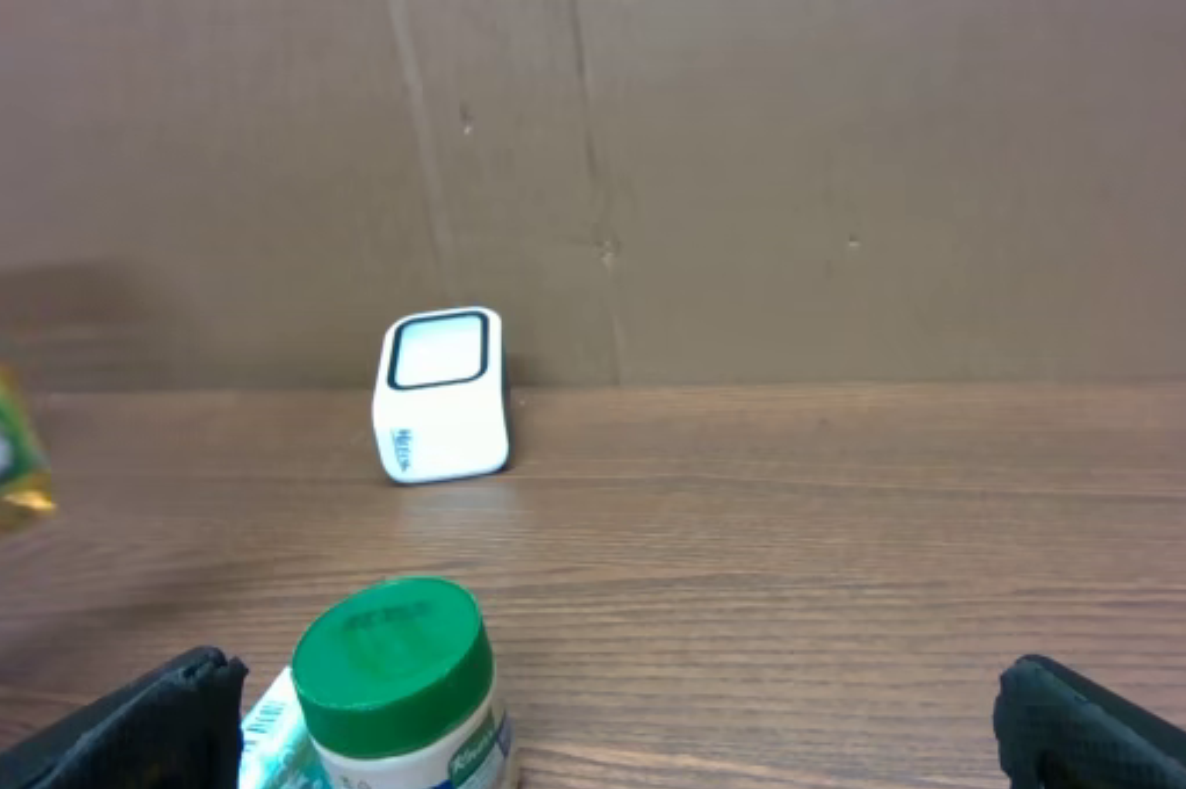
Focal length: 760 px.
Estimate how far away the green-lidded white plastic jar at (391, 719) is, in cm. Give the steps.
Actual size ~ 6.0 cm
Edge pixels: (314, 740), (496, 692)
Size in pixels = sqrt((496 - 314)**2 + (740 - 692)**2) = 188 px
Distance = focal length * actual size / size in pixels = 760 * 6.0 / 188 = 24.3 cm
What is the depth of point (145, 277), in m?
0.725
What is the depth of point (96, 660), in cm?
39.3
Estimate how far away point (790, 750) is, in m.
0.302
